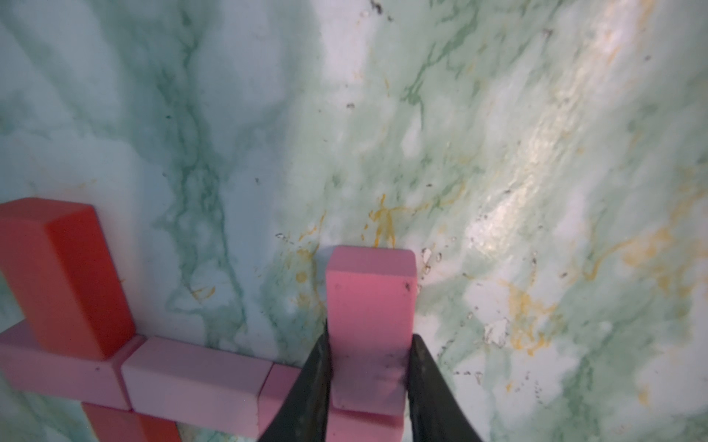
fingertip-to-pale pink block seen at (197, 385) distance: 7.2 centimeters
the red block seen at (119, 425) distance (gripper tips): 12.7 centimeters
